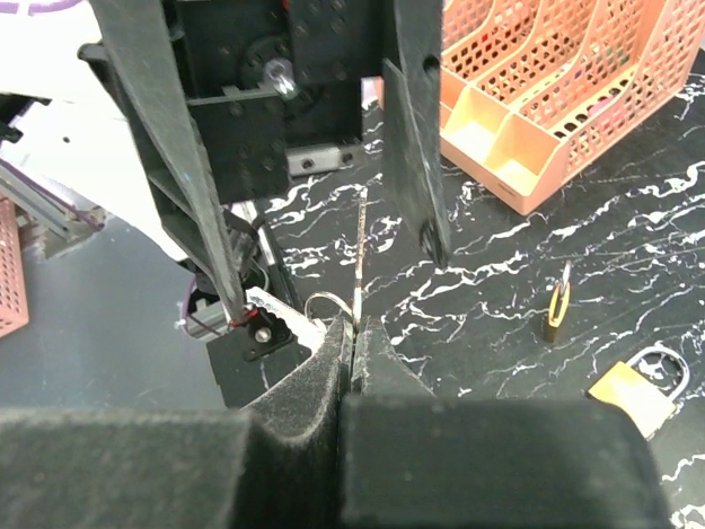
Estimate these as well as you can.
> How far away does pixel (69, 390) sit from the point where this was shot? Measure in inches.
27 inches.
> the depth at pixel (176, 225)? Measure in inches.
8 inches.
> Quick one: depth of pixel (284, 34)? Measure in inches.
8 inches.
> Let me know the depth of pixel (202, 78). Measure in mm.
200 millimeters.
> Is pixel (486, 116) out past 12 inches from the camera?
Yes.
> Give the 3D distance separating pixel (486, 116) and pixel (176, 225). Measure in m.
0.56 meters.
